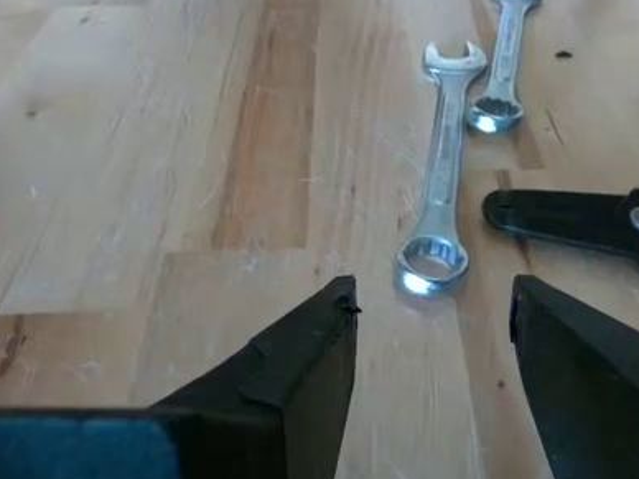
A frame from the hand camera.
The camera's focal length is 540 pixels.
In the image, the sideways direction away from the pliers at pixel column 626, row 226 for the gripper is left.
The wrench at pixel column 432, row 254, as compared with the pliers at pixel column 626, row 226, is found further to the left in the image.
